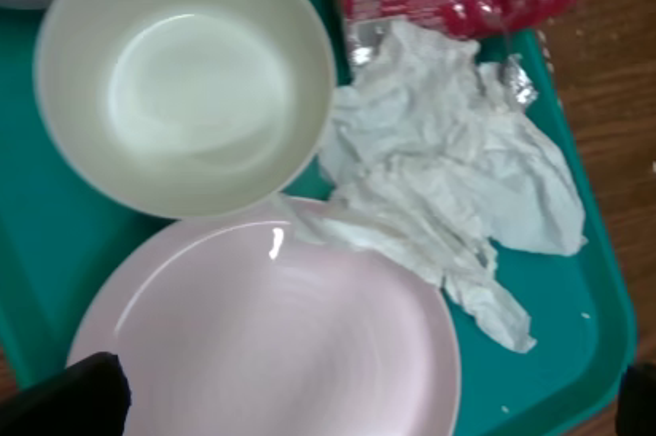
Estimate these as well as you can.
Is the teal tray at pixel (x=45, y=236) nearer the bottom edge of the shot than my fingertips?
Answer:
No.
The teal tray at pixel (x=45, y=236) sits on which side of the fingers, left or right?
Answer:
Left!
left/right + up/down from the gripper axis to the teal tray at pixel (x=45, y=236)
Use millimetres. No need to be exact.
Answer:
You'd move 156 mm left and 51 mm down.
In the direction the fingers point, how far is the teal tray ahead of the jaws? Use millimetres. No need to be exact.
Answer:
The teal tray is 140 mm ahead.
